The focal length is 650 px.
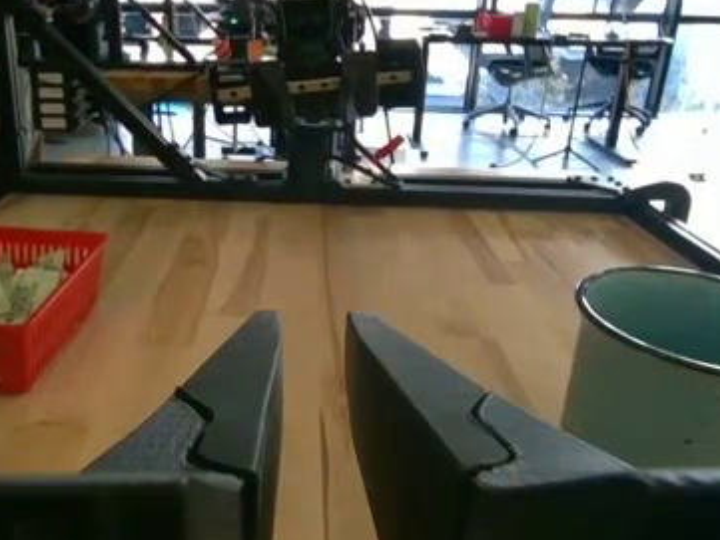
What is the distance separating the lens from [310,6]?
55.1 cm

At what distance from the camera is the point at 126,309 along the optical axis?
0.487 meters

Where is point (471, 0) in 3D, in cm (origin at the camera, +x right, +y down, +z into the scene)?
(67.2, -165.4, 404.5)

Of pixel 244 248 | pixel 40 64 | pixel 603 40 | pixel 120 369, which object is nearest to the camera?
pixel 120 369

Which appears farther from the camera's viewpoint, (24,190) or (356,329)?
(24,190)

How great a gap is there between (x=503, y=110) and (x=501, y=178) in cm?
364.0

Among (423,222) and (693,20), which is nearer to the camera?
(423,222)

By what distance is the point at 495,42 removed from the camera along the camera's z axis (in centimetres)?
392.6

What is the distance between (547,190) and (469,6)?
3.620m

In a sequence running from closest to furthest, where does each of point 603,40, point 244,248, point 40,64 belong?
point 244,248
point 40,64
point 603,40

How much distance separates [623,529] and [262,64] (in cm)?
55.0

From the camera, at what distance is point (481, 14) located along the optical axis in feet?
12.747

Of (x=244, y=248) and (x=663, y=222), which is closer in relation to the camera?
(x=244, y=248)

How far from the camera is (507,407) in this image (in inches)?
3.04

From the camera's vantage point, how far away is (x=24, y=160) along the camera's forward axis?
0.718 metres

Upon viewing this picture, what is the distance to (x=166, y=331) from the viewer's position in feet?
1.523

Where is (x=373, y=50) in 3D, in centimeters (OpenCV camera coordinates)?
(1.1, -18.7, 55.2)

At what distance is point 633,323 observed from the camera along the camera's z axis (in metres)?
0.381

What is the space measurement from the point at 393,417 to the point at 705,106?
476.3cm

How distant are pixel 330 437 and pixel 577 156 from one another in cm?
391.0

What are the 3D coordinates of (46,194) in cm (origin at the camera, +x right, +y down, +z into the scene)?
(-37.1, -8.9, 72.5)

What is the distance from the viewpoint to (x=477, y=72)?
13.870 ft

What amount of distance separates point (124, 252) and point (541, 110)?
4.074m
